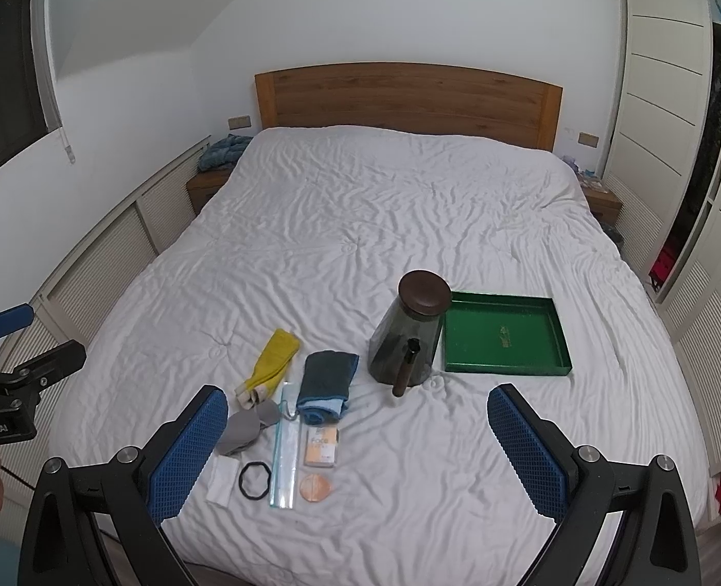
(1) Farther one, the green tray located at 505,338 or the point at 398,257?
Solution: My answer is the point at 398,257.
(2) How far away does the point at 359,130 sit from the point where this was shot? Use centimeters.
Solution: Depth: 162.3cm.
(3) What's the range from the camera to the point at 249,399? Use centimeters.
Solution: Looks like 64.7cm.
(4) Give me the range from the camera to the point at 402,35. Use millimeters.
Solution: It's 1457mm away.
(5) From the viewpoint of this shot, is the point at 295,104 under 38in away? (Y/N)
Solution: N
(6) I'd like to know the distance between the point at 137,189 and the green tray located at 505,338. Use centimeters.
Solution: Roughly 204.7cm.
